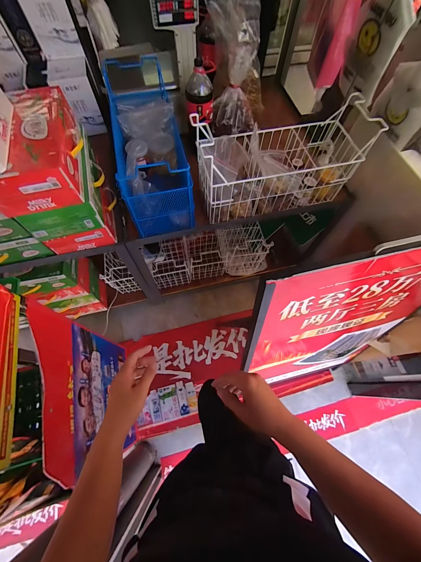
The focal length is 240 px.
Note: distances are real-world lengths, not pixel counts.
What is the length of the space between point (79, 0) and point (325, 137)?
6.038 feet

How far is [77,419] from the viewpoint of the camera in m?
0.62

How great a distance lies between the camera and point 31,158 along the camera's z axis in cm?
53.7

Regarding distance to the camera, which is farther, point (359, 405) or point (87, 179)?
point (359, 405)

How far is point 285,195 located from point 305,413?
3.455 feet

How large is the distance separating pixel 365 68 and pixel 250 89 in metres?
0.41

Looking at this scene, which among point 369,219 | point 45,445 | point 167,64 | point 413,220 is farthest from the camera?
point 167,64

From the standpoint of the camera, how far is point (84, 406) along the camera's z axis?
66.3cm

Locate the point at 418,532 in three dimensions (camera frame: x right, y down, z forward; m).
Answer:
(0.238, 0.287, 0.269)

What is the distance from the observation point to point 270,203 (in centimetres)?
83.3

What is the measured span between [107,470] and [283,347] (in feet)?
4.04

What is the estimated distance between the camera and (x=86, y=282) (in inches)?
39.66

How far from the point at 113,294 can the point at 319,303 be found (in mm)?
966

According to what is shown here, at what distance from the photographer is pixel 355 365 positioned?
1245 mm

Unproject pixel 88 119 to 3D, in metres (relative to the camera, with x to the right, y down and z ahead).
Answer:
(-0.492, -0.650, 0.948)

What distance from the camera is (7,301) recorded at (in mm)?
440

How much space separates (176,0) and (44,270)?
0.95 metres

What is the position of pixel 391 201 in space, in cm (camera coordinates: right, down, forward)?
(63.0, -27.6, 81.9)

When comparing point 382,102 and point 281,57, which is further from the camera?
point 281,57

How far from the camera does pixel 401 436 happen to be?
3.943 ft

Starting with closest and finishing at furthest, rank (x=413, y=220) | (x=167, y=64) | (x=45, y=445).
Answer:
(x=45, y=445) → (x=413, y=220) → (x=167, y=64)

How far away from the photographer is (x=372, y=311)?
66.6cm

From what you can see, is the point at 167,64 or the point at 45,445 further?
the point at 167,64
